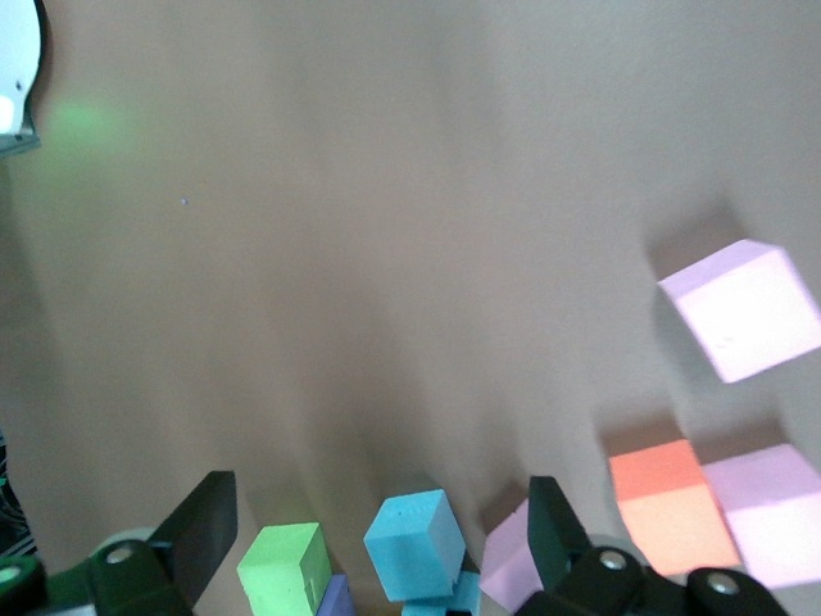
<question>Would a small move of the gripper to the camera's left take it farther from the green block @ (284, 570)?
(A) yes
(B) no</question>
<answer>(B)</answer>
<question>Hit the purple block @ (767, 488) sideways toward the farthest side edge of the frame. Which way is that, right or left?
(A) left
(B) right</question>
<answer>(A)</answer>
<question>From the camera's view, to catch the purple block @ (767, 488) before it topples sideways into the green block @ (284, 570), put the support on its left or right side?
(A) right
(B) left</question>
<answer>(B)</answer>
